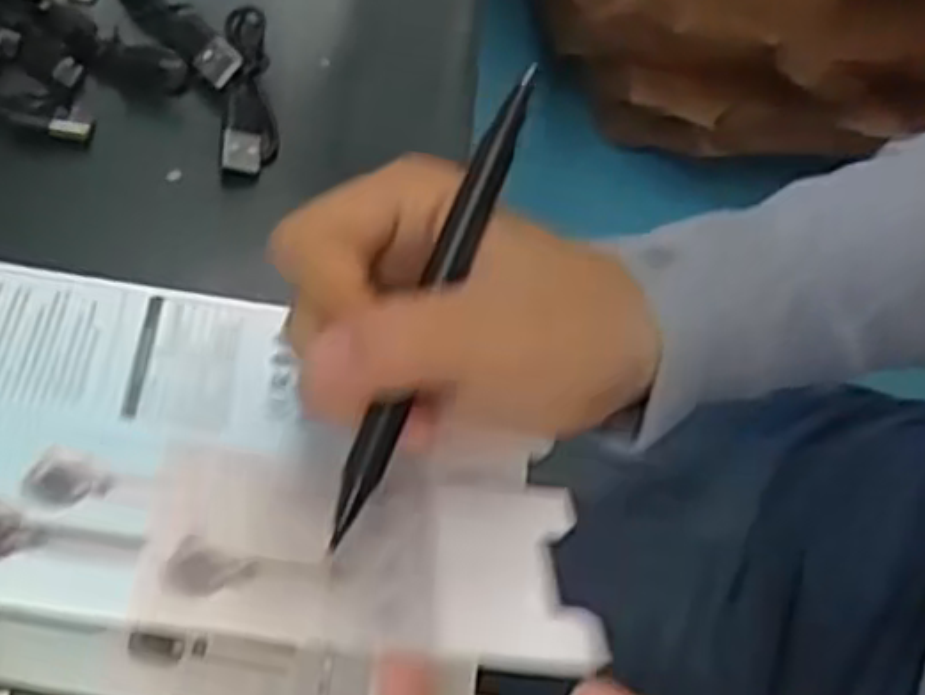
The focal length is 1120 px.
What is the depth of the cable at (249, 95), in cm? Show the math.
Edges: (249, 6), (249, 183)
Physical size across the line of sight ≈ 5.9 cm
Size in the image = 183 - 6 = 177 px
Distance from the camera = focal length × physical size / size in the image = 1120 × 5.9 / 177 = 37.3 cm
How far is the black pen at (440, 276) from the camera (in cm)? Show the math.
Edges: (532, 65), (330, 552)
Physical size across the line of sight ≈ 12.4 cm
Size in the image = √((532 - 330)² + (552 - 65)²) = 527 px
Distance from the camera = focal length × physical size / size in the image = 1120 × 12.4 / 527 = 26.4 cm
